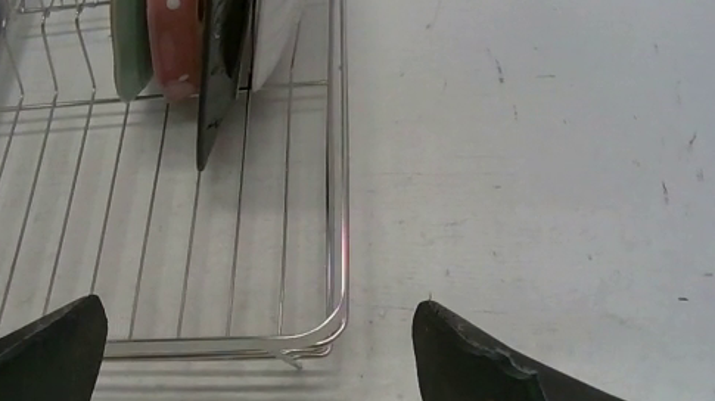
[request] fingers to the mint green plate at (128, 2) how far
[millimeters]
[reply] 224 mm
